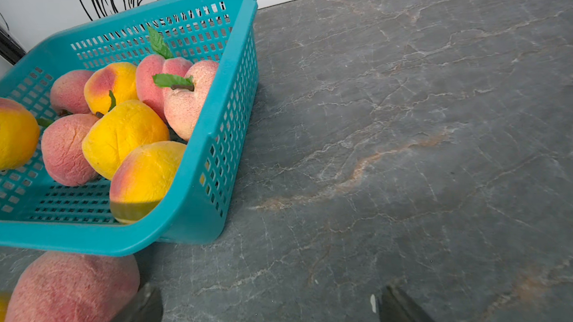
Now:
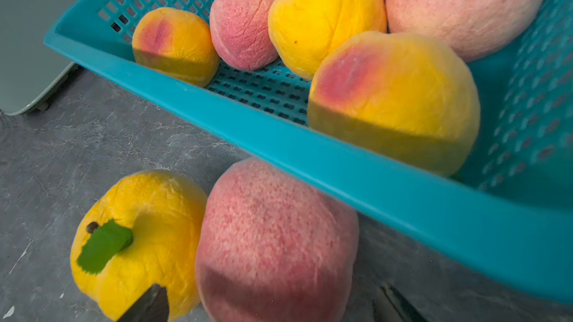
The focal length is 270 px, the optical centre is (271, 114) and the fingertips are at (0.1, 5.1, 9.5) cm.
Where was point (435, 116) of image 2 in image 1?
[160, 187]
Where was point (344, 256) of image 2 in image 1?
[100, 291]
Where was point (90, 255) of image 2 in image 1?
out of view
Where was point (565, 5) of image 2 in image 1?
[236, 104]
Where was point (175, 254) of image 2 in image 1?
out of view
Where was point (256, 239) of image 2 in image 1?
[36, 299]
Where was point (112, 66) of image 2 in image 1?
out of view
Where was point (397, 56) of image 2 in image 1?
[139, 160]
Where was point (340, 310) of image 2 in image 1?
out of view
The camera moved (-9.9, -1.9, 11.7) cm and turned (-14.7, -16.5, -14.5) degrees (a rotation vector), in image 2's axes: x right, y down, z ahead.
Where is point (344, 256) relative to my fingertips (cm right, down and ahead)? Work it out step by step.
Match in image 1: (100, 291)
Lens distortion: small
With the camera's turn undone = (100, 291) rotated by (14.7, 16.5, 14.5) degrees = (183, 162)
Shift in x = 183 - 344 = -161 px
Pixels from centre = 183 - 271 = -88 px
Depth = (focal length * move right - pixels from centre * move ahead) / shift = (270 * (-9.9) - (-88) * 11.7) / (-161) = (-2673 - (-1029.6)) / (-161) = -1643.4 / (-161) = 10.2 cm
Right of the camera: about 2.8 cm
Down from the camera: about 5.0 cm
Offset = (right, down, depth) - fingertips = (2.8, 5.0, 10.2) - (0.1, 5.1, 9.5) = (2.7, -0.1, 0.7) cm
Between the fingers? maybe
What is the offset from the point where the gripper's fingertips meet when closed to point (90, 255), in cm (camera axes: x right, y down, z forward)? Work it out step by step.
Match in image 1: out of view, so can't triangulate
Depth by eye: about 11.3 cm
Right of the camera: about -7.6 cm
Down from the camera: about 5.5 cm
Offset = (right, down, depth) - fingertips = (-7.6, 5.5, 11.3) - (0.1, 5.1, 9.5) = (-7.7, 0.4, 1.8) cm
Between the fingers? no
